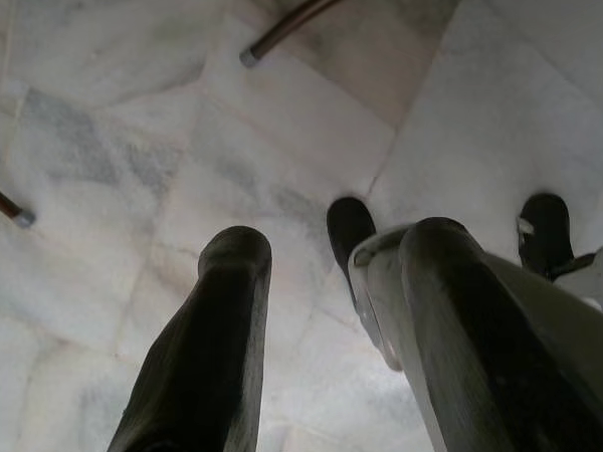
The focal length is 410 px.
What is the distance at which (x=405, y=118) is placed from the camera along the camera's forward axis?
59.6 centimetres

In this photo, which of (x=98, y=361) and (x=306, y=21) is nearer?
(x=306, y=21)

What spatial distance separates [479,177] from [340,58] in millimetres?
268

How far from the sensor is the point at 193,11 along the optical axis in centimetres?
59.8

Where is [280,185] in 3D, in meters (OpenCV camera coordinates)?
(-0.030, -0.060, 0.611)

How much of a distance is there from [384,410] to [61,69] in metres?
0.714

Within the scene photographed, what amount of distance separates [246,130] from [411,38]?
273 millimetres

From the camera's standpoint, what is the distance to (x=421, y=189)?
1.980 feet

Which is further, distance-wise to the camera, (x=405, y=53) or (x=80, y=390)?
(x=80, y=390)

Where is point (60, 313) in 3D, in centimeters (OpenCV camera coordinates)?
(-37.7, 13.8, 64.7)

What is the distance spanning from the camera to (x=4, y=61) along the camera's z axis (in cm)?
61.9

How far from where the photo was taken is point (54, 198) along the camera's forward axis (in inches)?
24.78

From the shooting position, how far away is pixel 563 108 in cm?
59.0

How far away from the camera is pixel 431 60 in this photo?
59.1 centimetres

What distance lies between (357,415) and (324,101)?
0.481 meters

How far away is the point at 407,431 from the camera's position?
63.9cm

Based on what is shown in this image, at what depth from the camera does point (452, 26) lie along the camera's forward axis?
587mm

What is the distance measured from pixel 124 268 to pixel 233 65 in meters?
0.349

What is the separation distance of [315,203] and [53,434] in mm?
565

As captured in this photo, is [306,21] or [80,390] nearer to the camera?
[306,21]

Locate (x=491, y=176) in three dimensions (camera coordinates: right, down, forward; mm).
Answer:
(281, -73, 600)
